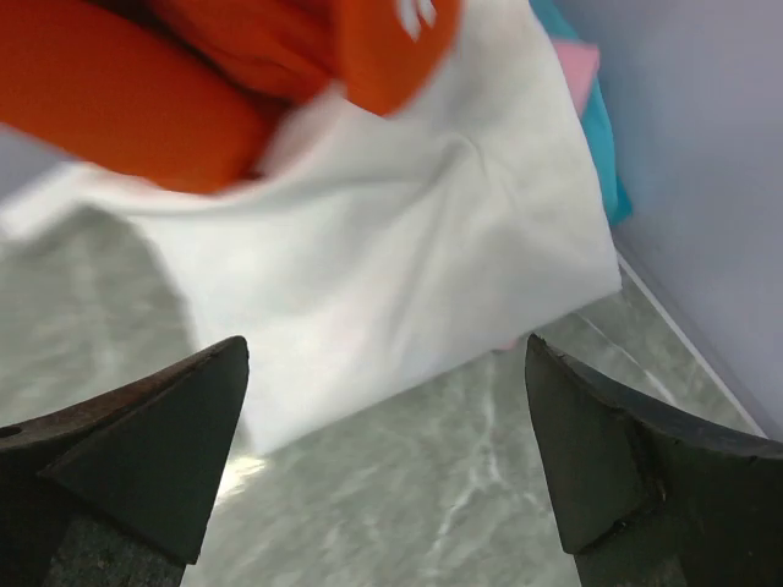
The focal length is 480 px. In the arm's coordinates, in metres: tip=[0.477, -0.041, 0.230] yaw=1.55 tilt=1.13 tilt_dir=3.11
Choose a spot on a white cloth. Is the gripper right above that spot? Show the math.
White cloth: at (398, 245)
Where the gripper would land: (389, 382)
Offset right in the image ≈ 0.004 m
Offset up in the image ≈ 0.077 m
Image right, in the arm's axes = (cos(yaw), sin(yaw)) = (cos(1.55), sin(1.55)) = (0.021, 1.000)
Image up, in the arm's axes = (-sin(yaw), cos(yaw)) = (-1.000, 0.021)
Move = offset right × image right + offset up × image up = 0.004 × (0.021, 1.000) + 0.077 × (-1.000, 0.021) = (-0.077, 0.006) m
Target = tip + move = (0.477, -0.041) + (-0.077, 0.006) = (0.400, -0.035) m
Distance to move = √((-0.077)² + 0.006²) = 0.077 m
Lined up (within 0.02 m)? 0.077 ≥ 0.02, so no
